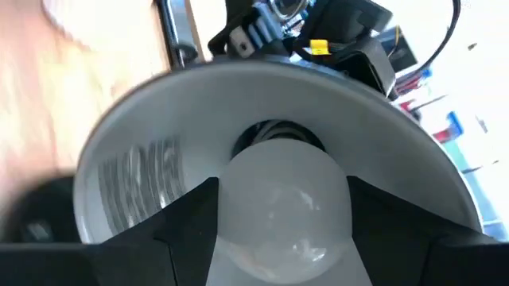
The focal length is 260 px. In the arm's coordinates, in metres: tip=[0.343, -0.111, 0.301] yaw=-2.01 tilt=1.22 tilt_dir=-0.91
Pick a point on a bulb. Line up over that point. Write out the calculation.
Bulb: pixel (282, 209)
Spot straight below the gripper: (284, 187)
Offset right in the image ≈ -0.011 m
Offset up in the image ≈ -0.014 m
Image right, in the arm's axes = (cos(yaw), sin(yaw)) = (cos(-2.01), sin(-2.01)) = (-0.425, -0.905)
Image up, in the arm's axes = (-sin(yaw), cos(yaw)) = (0.905, -0.425)
Move = offset right * image right + offset up * image up = -0.011 * (-0.425, -0.905) + (-0.014) * (0.905, -0.425) = (-0.008, 0.016) m
Target = tip + move = (0.343, -0.111) + (-0.008, 0.016) = (0.335, -0.095) m
Distance to move = sqrt((-0.008)^2 + 0.016^2) = 0.018 m
Lined up before moving (within 0.02 m)? 0.018 < 0.02, so yes
